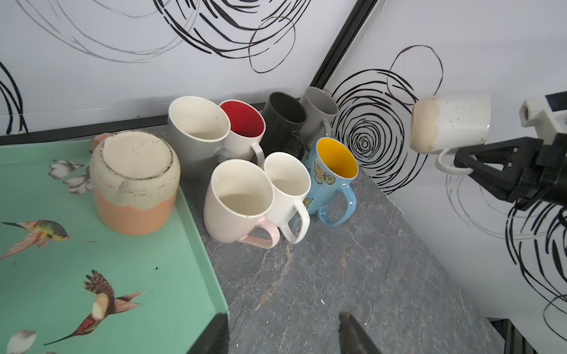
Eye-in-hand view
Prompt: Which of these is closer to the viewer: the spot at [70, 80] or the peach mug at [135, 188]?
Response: the peach mug at [135, 188]

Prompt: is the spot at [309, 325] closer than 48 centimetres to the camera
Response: yes

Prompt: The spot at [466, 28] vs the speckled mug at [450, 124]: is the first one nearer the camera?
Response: no

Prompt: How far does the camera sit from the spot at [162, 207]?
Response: 28.3 centimetres

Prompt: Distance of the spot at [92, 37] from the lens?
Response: 31.6 centimetres

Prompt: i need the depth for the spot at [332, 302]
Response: 37.2 centimetres

